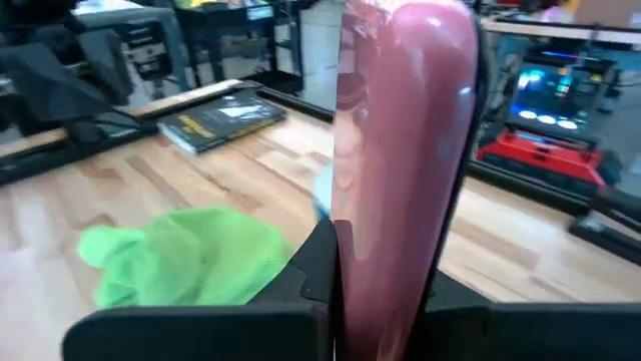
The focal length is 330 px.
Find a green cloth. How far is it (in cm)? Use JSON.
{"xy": [203, 257], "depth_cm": 35.0}
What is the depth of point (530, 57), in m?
2.182
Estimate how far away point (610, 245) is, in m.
0.351
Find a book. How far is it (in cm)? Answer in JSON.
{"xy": [205, 125], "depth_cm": 63.1}
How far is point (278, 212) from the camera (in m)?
0.436
